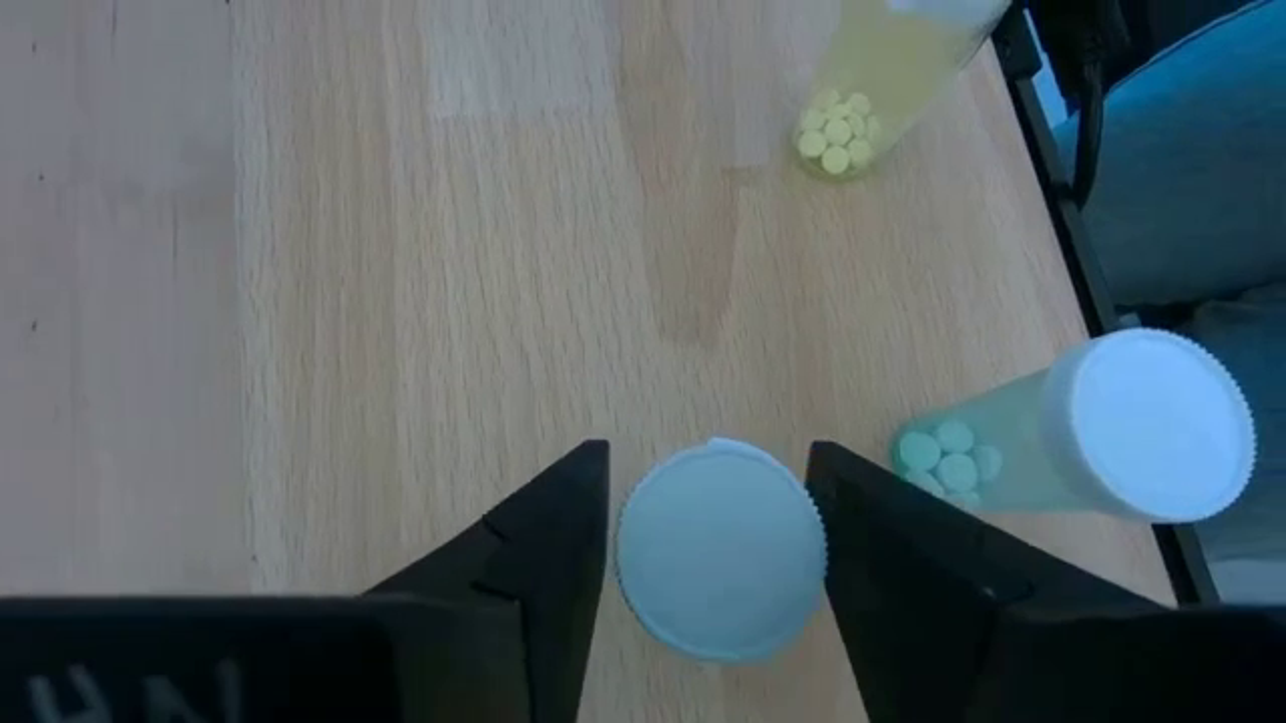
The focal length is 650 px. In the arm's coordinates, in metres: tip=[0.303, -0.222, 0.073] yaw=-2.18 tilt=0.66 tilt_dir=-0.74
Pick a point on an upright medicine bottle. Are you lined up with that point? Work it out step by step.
Upright medicine bottle: at (720, 551)
Where the gripper would land, going straight down: (709, 480)
Offset right in the image ≈ -0.004 m
Offset up in the image ≈ -0.013 m
Image right, in the arm's axes = (cos(yaw), sin(yaw)) = (cos(-2.18), sin(-2.18)) = (-0.572, -0.820)
Image up, in the arm's axes = (-sin(yaw), cos(yaw)) = (0.820, -0.572)
Move = offset right · image right + offset up · image up = -0.004 · (-0.572, -0.820) + (-0.013) · (0.820, -0.572) = (-0.008, 0.011) m
Goal = tip + move = (0.303, -0.222) + (-0.008, 0.011) = (0.295, -0.211) m
Length of the move = √((-0.008)² + 0.011²) = 0.014 m
Lined up (within 0.02 m)? 0.014 < 0.02, so yes
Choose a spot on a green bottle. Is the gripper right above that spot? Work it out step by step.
Green bottle: at (1086, 434)
Where the gripper would land, going straight down: (709, 480)
Offset right in the image ≈ 0.046 m
Offset up in the image ≈ 0.003 m
Image right, in the arm's axes = (cos(yaw), sin(yaw)) = (cos(-2.18), sin(-2.18)) = (-0.572, -0.820)
Image up, in the arm's axes = (-sin(yaw), cos(yaw)) = (0.820, -0.572)
Move = offset right · image right + offset up · image up = 0.046 · (-0.572, -0.820) + 0.003 · (0.820, -0.572) = (-0.024, -0.039) m
Goal = tip + move = (0.303, -0.222) + (-0.024, -0.039) = (0.279, -0.261) m
Length of the move = √((-0.024)² + (-0.039)²) = 0.046 m
Lined up (within 0.02 m)? 0.046 ≥ 0.02, so no
